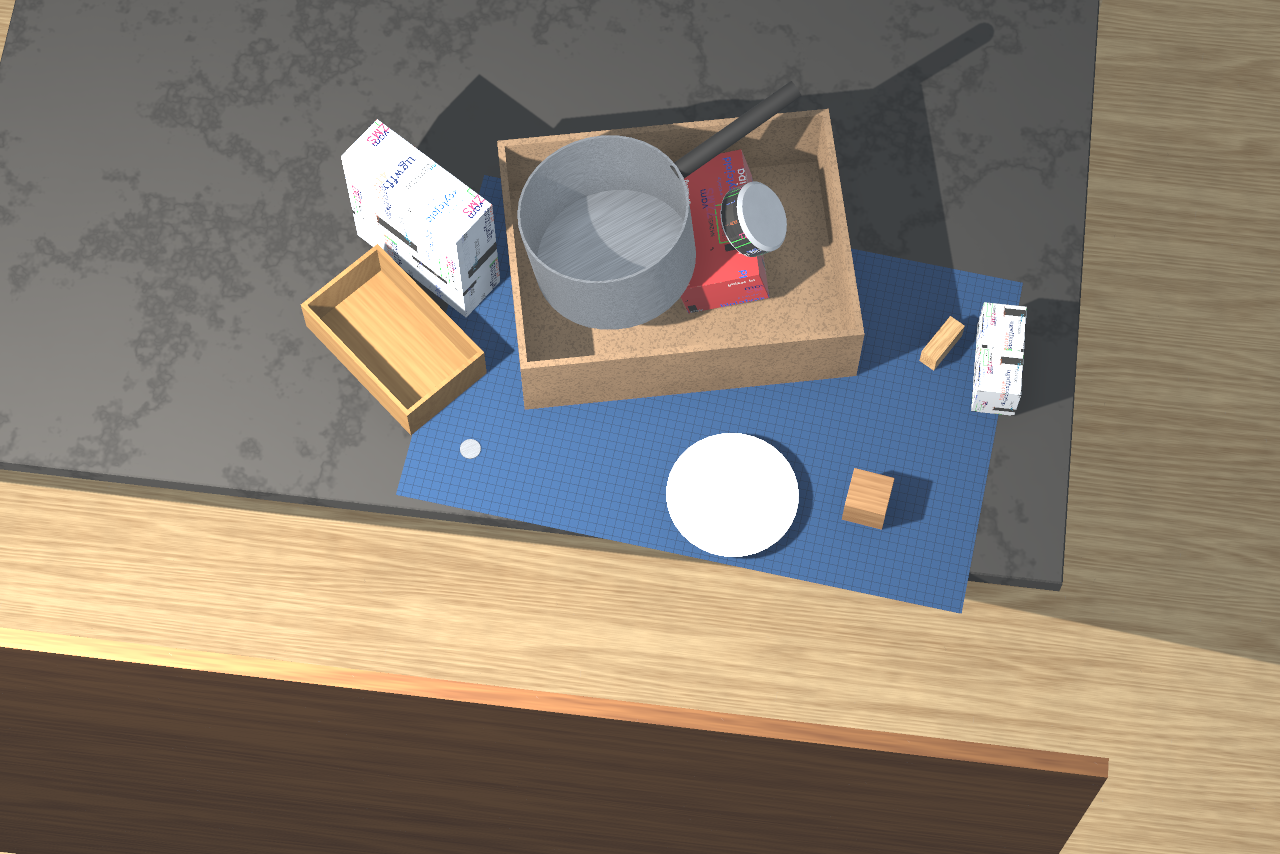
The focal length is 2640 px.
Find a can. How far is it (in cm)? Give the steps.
Pixel: (753, 219)
Edge pixels: (742, 185), (764, 253)
Size in the image = √((764 - 742)² + (253 - 185)²) = 71 px
Real size ≈ 8.3 cm
Depth = focal length × real size / size in the image = 2640 × 8.3 / 71 = 308.6 cm
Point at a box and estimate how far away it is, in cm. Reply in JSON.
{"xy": [422, 217], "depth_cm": 302.1}
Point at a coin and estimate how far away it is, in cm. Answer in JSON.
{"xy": [470, 449], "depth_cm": 312.9}
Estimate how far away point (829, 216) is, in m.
3.20
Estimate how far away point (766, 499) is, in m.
3.10
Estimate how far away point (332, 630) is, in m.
3.72
